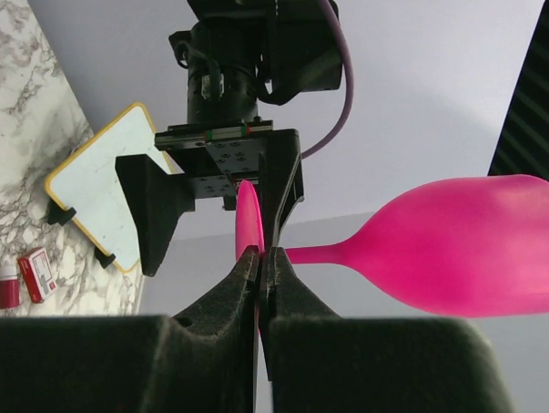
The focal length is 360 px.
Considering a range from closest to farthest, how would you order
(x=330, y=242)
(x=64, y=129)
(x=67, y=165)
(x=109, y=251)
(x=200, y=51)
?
(x=200, y=51) < (x=67, y=165) < (x=64, y=129) < (x=109, y=251) < (x=330, y=242)

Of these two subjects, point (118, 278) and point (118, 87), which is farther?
point (118, 278)

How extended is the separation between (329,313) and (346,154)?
2.685 feet

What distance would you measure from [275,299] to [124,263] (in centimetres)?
70.7

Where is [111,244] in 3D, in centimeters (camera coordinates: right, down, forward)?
(-30.4, 7.1, 67.0)

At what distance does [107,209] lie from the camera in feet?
2.07

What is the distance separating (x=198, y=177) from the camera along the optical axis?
10.96 inches

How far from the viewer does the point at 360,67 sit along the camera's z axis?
2.386 ft

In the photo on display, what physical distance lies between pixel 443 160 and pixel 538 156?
206.3cm

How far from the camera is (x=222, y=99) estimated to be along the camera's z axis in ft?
0.85

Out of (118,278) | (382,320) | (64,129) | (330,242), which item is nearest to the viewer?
(382,320)

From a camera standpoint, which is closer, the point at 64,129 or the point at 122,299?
the point at 64,129

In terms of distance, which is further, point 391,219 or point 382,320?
point 391,219

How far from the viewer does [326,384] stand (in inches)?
1.20

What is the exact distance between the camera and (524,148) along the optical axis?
2.54 meters

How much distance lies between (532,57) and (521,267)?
10.136 ft

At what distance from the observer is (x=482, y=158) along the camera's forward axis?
914mm

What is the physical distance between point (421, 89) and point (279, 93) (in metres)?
0.60

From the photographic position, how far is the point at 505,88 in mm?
789

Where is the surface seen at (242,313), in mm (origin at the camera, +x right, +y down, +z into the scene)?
(-7, 25, 82)

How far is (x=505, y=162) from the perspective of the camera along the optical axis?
8.984ft

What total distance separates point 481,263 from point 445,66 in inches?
28.13

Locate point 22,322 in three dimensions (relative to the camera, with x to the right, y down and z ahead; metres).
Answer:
(-0.024, 0.011, 0.034)
